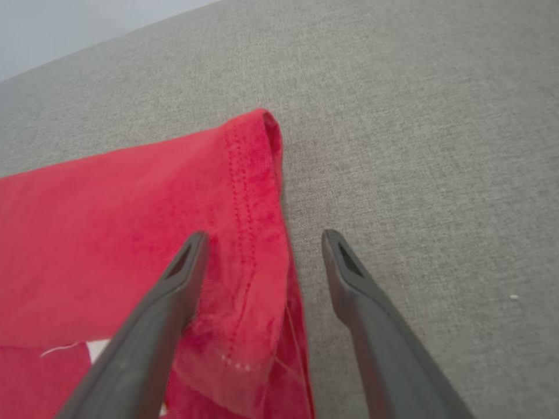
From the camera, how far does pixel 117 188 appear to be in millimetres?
153

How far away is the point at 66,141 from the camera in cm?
19.6

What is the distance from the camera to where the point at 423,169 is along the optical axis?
0.423 ft

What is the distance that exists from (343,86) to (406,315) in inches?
4.99

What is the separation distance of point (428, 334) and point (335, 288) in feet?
0.127

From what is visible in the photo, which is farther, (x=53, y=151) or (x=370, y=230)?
(x=53, y=151)

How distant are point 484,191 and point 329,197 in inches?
2.47

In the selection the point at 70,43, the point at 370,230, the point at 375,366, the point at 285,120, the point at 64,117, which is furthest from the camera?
the point at 70,43

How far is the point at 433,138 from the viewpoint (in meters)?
0.136

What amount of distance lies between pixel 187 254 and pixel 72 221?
0.095 meters

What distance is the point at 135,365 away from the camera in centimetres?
5.9

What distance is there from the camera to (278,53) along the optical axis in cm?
20.1

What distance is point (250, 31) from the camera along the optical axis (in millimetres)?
229

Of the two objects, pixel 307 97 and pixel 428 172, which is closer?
pixel 428 172

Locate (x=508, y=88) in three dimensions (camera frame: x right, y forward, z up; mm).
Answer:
(114, 145, 60)

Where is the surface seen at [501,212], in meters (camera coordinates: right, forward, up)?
(0.087, 0.113, -0.001)

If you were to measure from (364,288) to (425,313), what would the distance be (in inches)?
1.42

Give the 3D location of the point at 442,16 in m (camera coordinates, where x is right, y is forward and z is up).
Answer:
(0.105, 0.190, 0.124)

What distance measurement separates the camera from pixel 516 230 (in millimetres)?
108

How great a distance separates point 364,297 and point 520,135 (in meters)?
0.113

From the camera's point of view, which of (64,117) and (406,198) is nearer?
(406,198)

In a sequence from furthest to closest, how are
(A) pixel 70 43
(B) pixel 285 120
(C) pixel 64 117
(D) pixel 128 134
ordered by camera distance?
(A) pixel 70 43 > (C) pixel 64 117 > (D) pixel 128 134 > (B) pixel 285 120

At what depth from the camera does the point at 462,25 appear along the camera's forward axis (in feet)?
0.590
